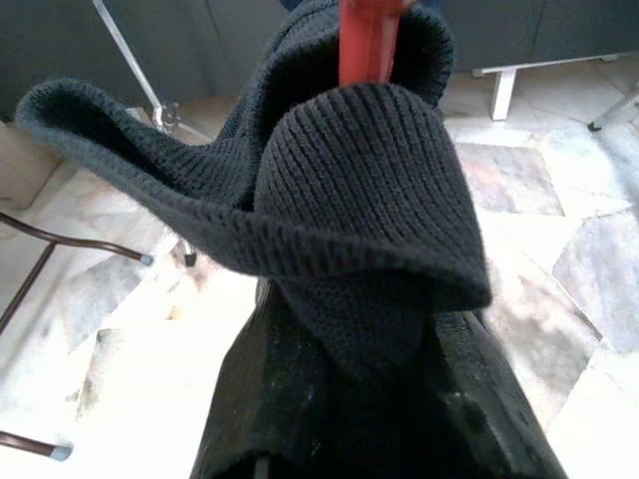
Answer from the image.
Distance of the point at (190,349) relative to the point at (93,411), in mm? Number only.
226

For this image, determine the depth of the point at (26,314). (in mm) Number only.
1008

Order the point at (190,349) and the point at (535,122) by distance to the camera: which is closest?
point at (190,349)

